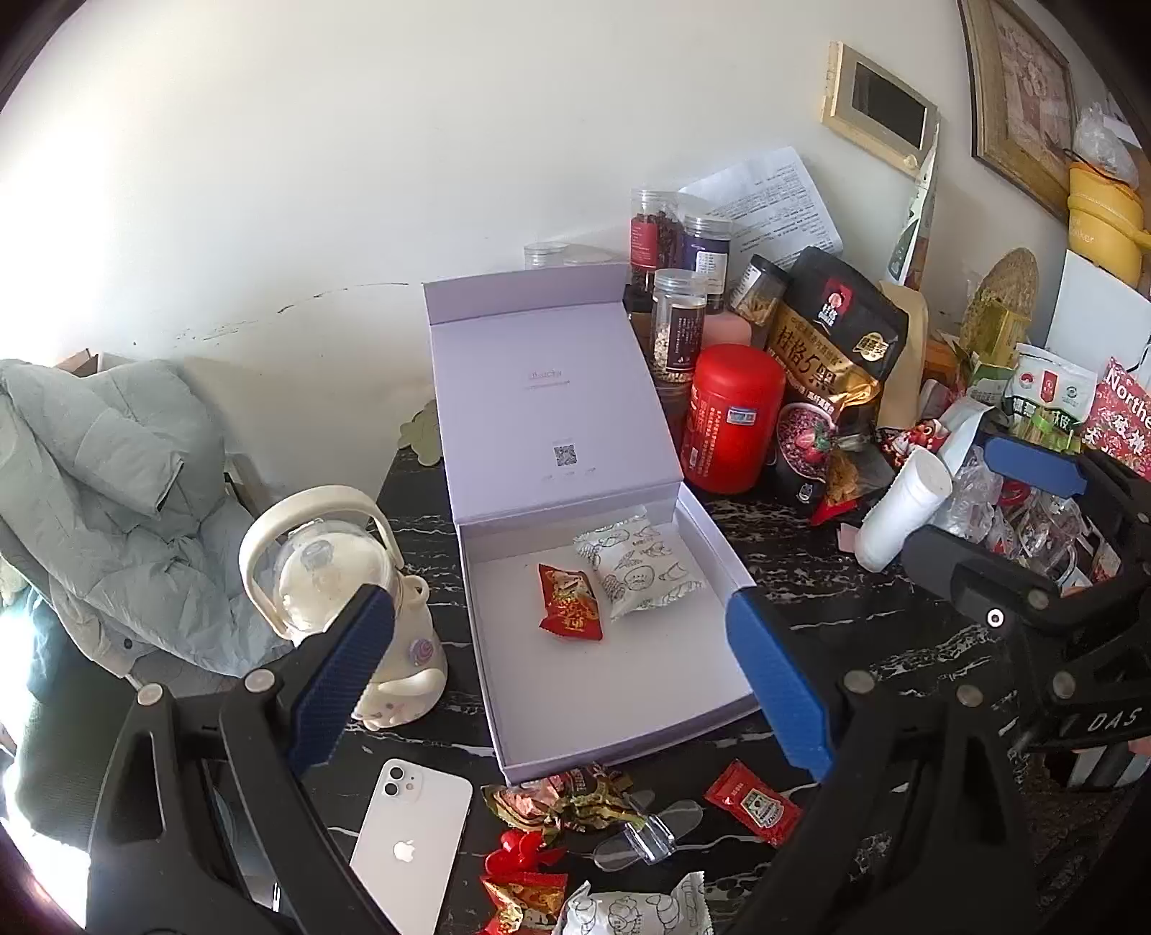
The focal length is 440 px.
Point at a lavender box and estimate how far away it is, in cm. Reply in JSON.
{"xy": [557, 446], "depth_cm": 42.1}
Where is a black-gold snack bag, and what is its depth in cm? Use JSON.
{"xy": [836, 336], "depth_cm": 39.0}
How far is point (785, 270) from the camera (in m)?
0.500
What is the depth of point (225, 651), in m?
0.499
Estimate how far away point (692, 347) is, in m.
0.456
